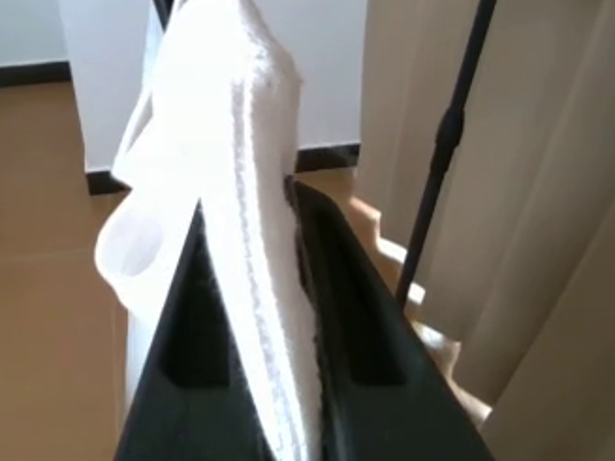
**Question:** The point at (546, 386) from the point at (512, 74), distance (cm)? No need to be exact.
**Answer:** 56

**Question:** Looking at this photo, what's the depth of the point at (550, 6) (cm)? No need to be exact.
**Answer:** 102

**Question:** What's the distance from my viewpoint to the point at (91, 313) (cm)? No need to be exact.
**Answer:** 162

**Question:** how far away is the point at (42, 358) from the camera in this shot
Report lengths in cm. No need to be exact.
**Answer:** 147

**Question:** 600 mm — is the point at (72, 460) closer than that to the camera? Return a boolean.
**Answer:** false

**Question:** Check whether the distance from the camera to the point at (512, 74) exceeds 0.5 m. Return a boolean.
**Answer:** true

